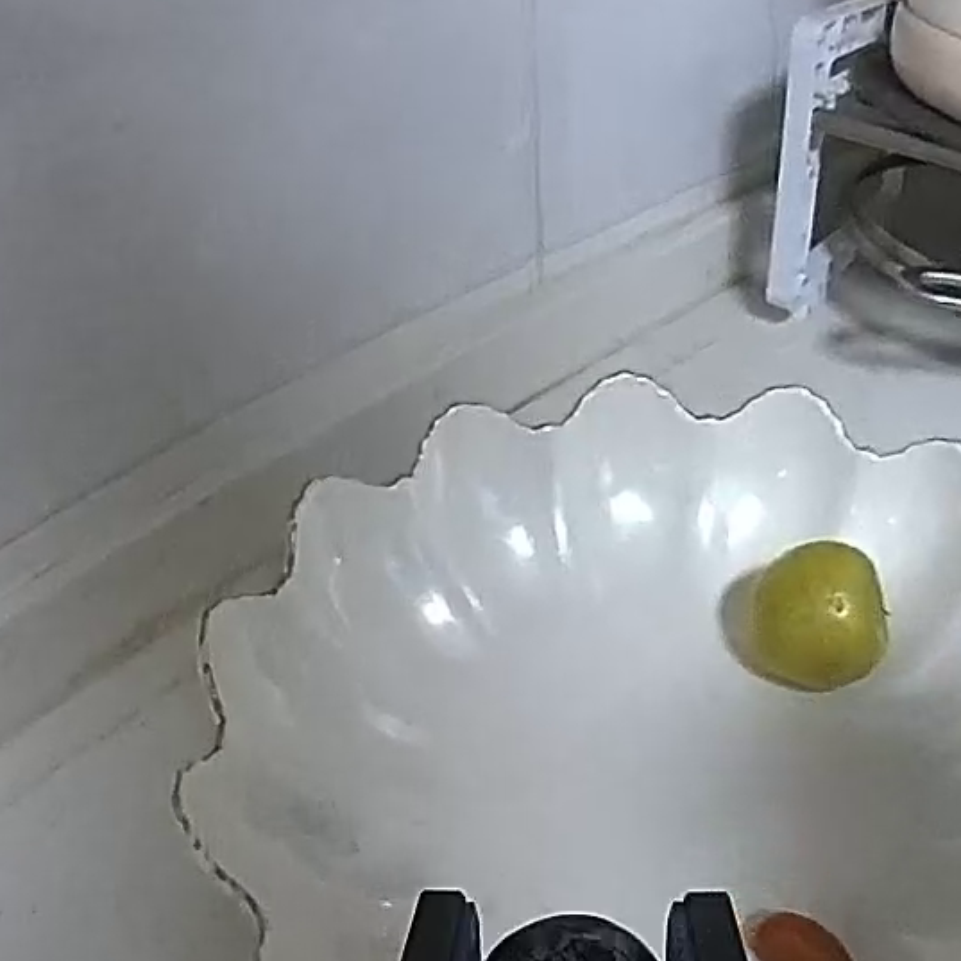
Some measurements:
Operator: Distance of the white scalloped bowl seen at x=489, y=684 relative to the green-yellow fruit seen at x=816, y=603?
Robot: 11.0 centimeters
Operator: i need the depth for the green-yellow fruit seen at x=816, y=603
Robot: 34.3 centimeters
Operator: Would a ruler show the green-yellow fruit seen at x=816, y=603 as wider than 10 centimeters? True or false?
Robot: false
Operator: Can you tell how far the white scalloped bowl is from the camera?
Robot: 36.4 centimeters
